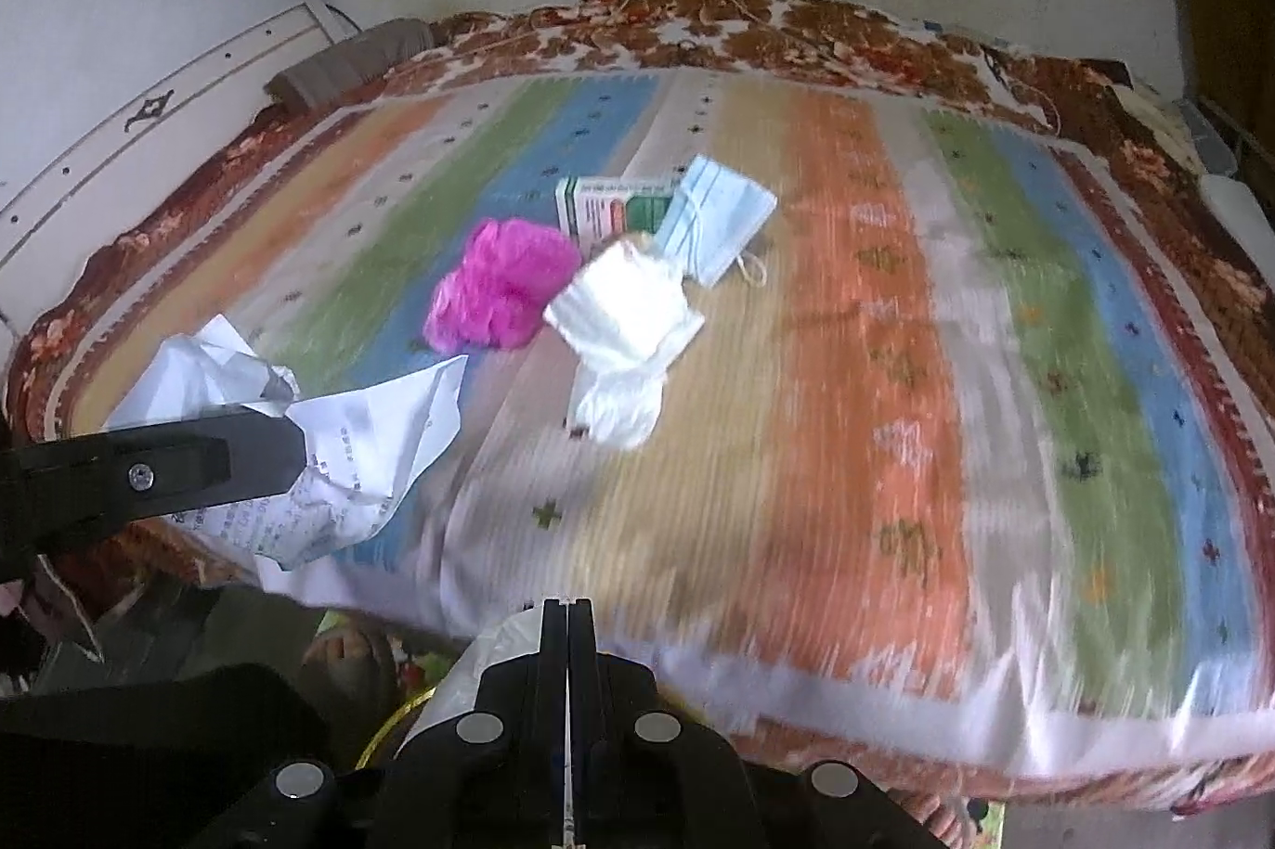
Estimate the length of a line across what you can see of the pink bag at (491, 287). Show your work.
True size ≈ 7.4 cm
Edges: (456, 264), (545, 323)
Size in pixels = sqrt((545 - 456)^2 + (323 - 264)^2) = 107 px
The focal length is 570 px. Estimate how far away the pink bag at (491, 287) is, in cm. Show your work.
Distance from the camera = focal length * true size / size in pixels = 570 * 7.4 / 107 = 39.4 cm
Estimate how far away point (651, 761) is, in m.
0.07
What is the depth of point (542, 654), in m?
0.10
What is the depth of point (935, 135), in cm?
52.9
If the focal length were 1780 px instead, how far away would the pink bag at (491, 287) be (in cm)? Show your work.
Distance from the camera = focal length * true size / size in pixels = 1780 * 7.4 / 107 = 123.1 cm
